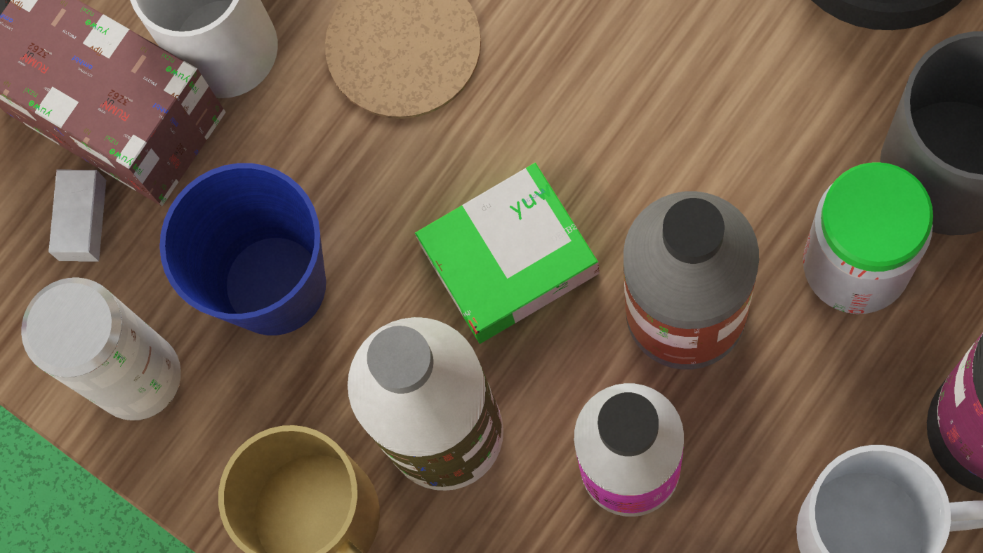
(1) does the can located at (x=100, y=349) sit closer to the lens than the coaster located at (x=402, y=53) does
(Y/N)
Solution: Y.
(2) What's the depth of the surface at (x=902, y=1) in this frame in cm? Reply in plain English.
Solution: 105.7 cm from the camera.
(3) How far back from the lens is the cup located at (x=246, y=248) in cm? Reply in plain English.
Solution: I'd say 108.3 cm.
